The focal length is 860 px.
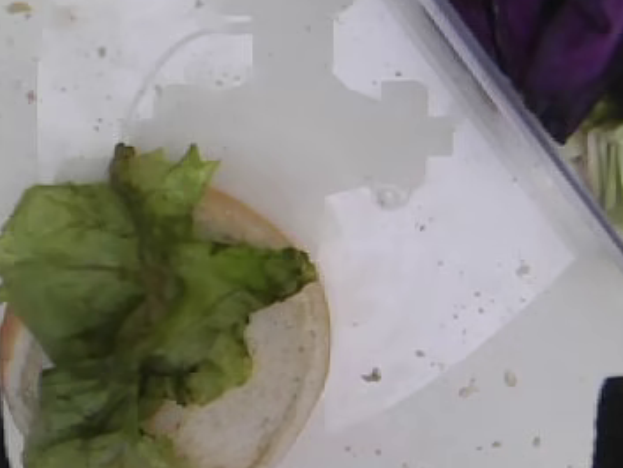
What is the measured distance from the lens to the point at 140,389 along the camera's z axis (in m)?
0.225

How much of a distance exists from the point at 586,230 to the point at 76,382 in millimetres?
145

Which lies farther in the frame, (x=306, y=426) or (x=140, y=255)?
(x=306, y=426)

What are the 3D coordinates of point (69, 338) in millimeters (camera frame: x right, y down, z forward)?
(-61, 26, 218)

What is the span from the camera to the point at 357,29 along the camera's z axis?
0.230m

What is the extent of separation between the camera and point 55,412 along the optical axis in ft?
0.688

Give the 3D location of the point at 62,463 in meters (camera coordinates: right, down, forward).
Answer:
(-0.059, 0.055, 0.208)

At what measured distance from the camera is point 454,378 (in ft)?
0.846

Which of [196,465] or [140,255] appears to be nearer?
[140,255]

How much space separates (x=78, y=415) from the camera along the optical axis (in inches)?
8.24

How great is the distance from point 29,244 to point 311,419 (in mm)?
98

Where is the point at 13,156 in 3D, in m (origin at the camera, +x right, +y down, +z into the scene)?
(-0.082, -0.021, 0.236)

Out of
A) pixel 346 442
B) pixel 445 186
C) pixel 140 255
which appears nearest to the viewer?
pixel 140 255

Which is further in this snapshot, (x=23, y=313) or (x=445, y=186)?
(x=445, y=186)

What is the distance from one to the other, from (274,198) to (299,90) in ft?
0.101

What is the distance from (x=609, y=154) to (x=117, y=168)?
0.127 meters

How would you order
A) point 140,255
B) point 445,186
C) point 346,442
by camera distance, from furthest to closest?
1. point 346,442
2. point 445,186
3. point 140,255

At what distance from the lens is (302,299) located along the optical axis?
0.767 ft

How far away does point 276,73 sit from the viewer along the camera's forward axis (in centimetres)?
23.2

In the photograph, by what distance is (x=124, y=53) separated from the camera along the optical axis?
23.0 centimetres

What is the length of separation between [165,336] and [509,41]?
0.112m

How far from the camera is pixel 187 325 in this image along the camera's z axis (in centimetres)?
21.6

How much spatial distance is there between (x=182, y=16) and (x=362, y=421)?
128mm
